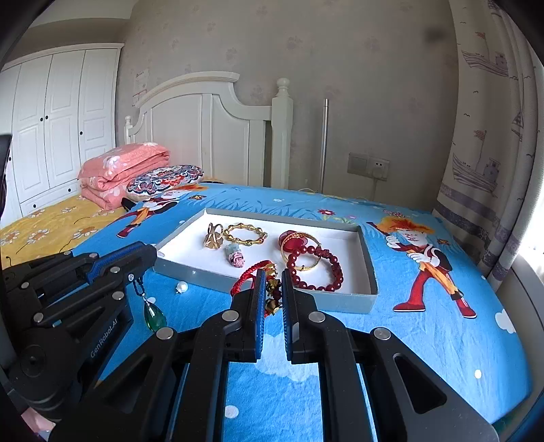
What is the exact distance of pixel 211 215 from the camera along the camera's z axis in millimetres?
391

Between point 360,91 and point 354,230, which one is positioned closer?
point 354,230

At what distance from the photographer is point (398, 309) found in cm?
21.0

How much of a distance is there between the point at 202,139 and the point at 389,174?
3.148 ft

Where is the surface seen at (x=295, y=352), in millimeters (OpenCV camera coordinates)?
(8, 45, 64)

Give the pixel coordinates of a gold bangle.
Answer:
(301, 253)

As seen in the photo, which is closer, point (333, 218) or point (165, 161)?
point (333, 218)

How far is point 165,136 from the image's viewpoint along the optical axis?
117.5 cm

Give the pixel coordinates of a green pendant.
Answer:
[155, 315]

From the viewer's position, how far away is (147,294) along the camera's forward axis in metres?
0.221

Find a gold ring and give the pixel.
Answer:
[213,236]

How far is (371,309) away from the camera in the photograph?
0.668ft

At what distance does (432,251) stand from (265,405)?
39.1 centimetres

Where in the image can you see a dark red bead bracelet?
[315,269]

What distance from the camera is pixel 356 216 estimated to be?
455 mm

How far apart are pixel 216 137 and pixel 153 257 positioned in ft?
3.286

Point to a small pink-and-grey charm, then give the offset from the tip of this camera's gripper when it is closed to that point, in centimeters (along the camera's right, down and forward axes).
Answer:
(235,256), offset (-5.3, 0.6, 15.2)

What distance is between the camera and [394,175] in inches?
29.16

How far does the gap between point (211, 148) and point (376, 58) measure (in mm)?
925

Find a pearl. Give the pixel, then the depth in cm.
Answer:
(183, 287), 23.0 cm

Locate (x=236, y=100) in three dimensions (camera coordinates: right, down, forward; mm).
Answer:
(-180, -605, 880)

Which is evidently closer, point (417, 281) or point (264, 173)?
point (417, 281)

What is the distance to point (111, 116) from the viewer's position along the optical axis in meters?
1.462
